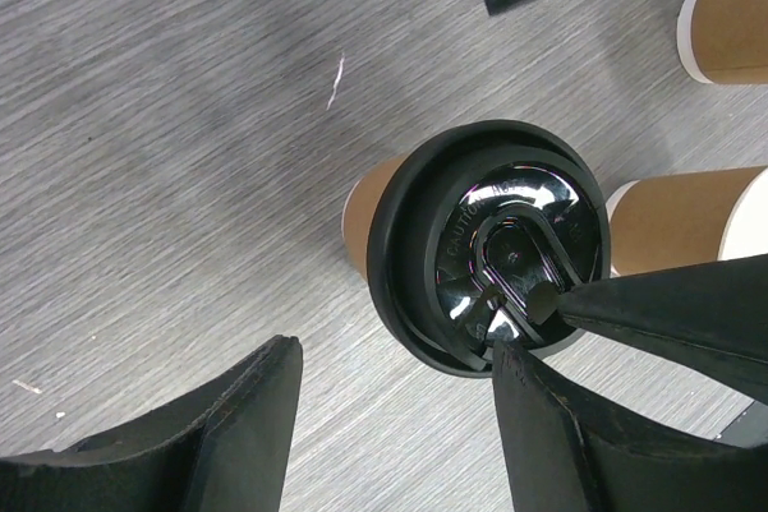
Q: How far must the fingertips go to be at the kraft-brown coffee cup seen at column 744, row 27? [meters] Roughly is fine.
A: 0.26 m.
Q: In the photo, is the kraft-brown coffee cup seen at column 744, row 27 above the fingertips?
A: Yes.
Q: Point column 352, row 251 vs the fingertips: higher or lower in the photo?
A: Higher.
